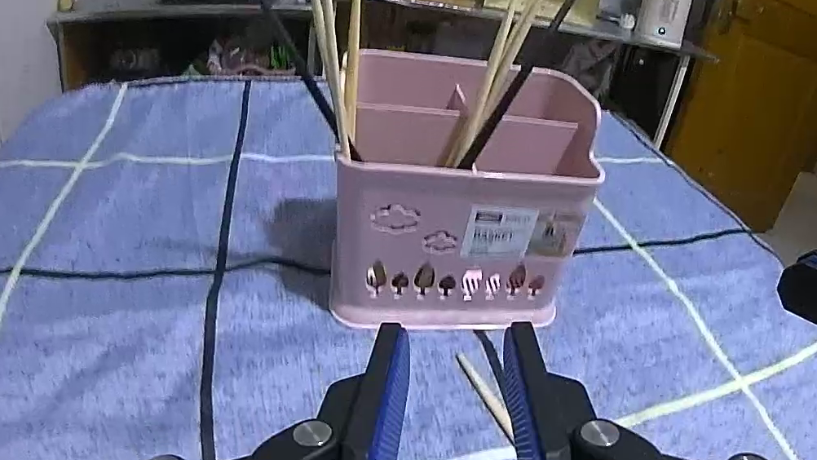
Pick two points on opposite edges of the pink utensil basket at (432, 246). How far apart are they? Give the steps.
True span ≈ 13.8 cm
Edge pixels: (336, 187), (594, 198)
Span in pixels = √((594 − 336)² + (198 − 187)²) = 258 px
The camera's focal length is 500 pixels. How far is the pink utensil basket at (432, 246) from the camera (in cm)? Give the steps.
Depth = focal length × true span ÷ span in pixels = 500 × 13.8 ÷ 258 = 26.7 cm
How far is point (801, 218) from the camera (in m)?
2.252
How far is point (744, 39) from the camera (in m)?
1.398
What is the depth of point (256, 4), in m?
1.017
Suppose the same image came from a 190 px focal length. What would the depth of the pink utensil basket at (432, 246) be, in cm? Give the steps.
Depth = focal length × true span ÷ span in pixels = 190 × 13.8 ÷ 258 = 10.2 cm
